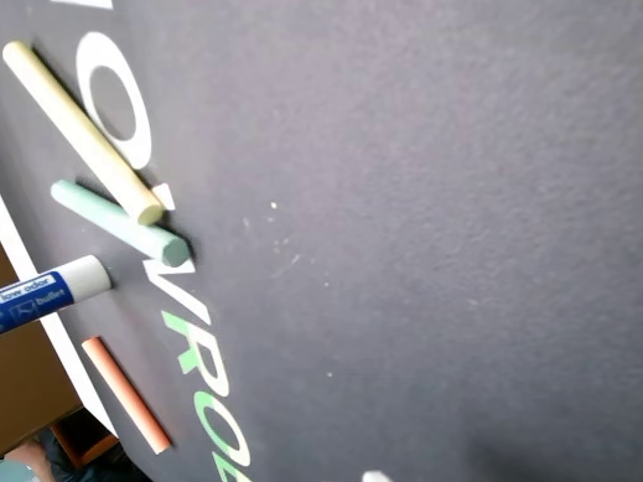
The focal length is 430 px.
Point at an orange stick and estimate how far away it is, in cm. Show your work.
Location: (128, 394)
Opposite edges: (89, 339), (164, 448)
Apparent size = √((164 - 89)² + (448 - 339)²) = 132 px
True size ≈ 8.0 cm
Depth = focal length × true size / apparent size = 430 × 8.0 / 132 = 26.1 cm
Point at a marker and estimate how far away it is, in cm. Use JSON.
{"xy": [25, 304], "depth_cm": 18.2}
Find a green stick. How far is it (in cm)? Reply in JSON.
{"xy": [118, 221], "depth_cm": 15.0}
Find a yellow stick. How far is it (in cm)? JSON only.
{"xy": [79, 129], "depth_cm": 13.9}
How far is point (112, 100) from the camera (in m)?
0.131
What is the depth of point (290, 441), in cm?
15.3
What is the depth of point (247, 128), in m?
0.097
